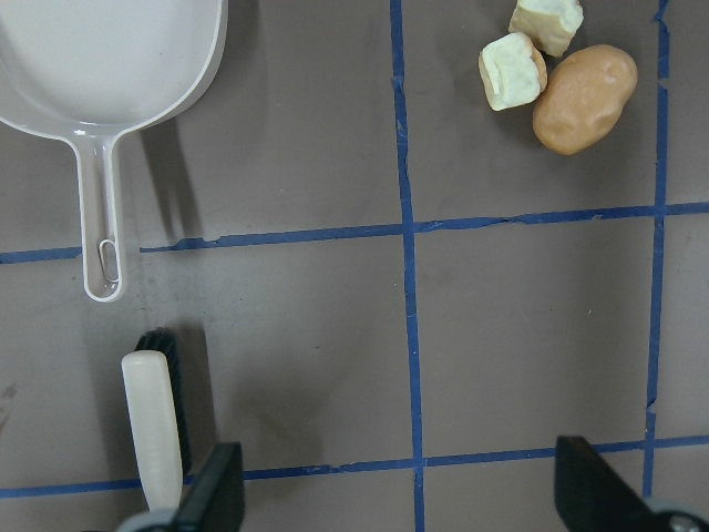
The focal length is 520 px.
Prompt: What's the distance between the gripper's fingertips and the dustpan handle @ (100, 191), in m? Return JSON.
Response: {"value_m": 0.346}

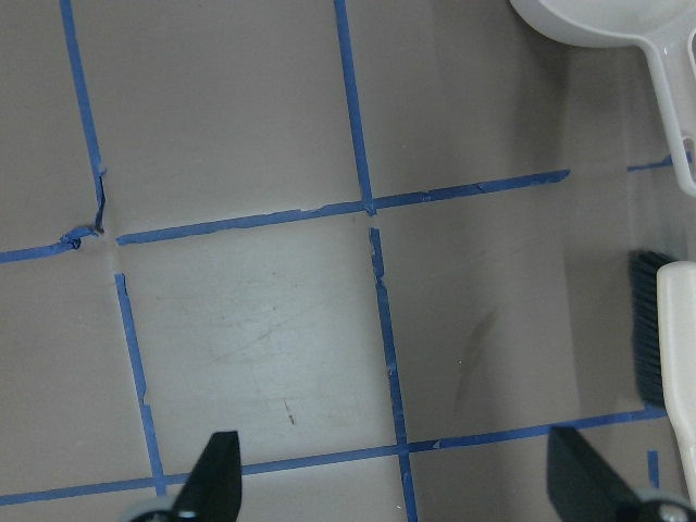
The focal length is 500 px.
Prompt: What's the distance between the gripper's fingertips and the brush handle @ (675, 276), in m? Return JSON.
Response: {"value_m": 0.362}

